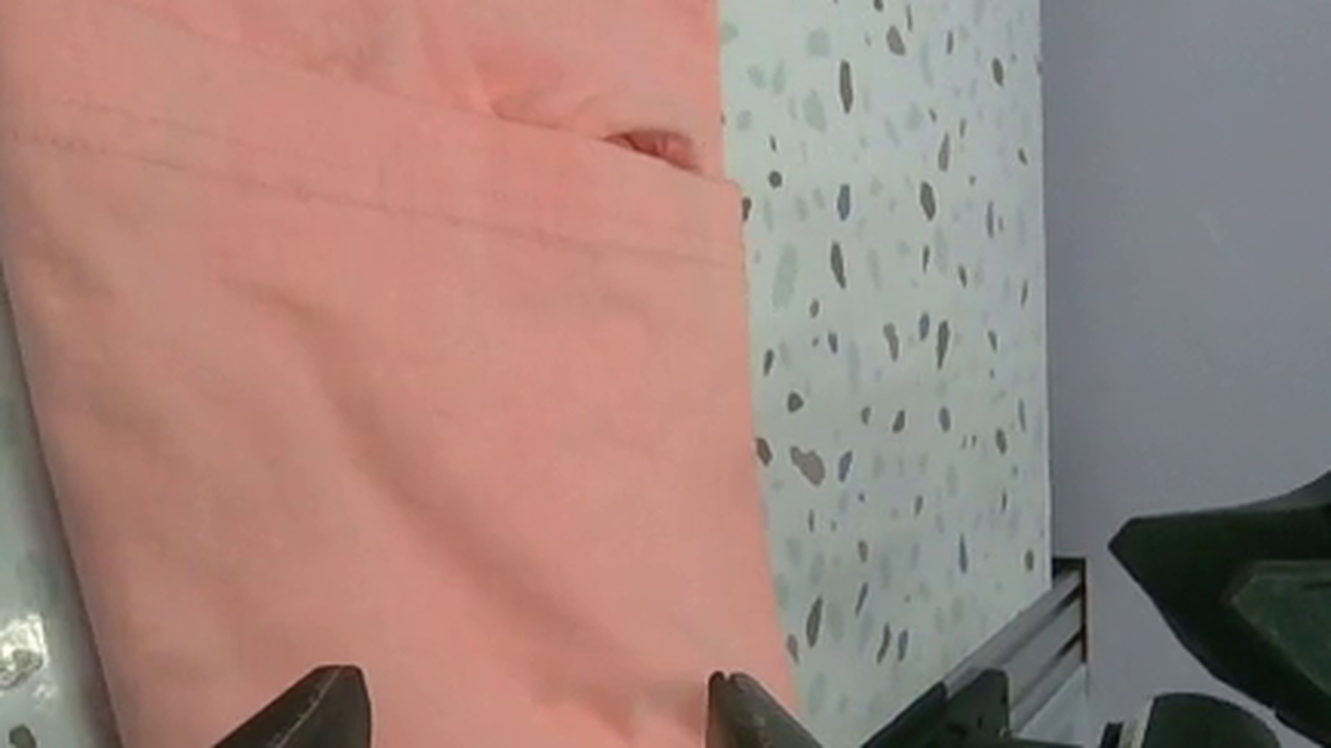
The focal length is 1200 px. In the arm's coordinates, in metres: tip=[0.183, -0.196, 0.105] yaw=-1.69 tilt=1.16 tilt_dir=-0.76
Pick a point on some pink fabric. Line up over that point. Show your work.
Pink fabric: pixel (345, 26)
Spot straight below the gripper: (105, 631)
Error right in the image ≈ 0.046 m
Error up in the image ≈ 0.115 m
Image right, in the arm's axes = (cos(yaw), sin(yaw)) = (cos(-1.69), sin(-1.69)) = (-0.119, -0.993)
Image up, in the arm's axes = (-sin(yaw), cos(yaw)) = (0.993, -0.119)
Move = error right × image right + error up × image up = 0.046 × (-0.119, -0.993) + 0.115 × (0.993, -0.119) = (0.109, -0.059) m
Goal = tip + move = (0.183, -0.196) + (0.109, -0.059) = (0.292, -0.255) m
Length of the move = √(0.109² + (-0.059)²) = 0.124 m
Already lined up (within 0.02 m)? 0.124 ≥ 0.02, so no
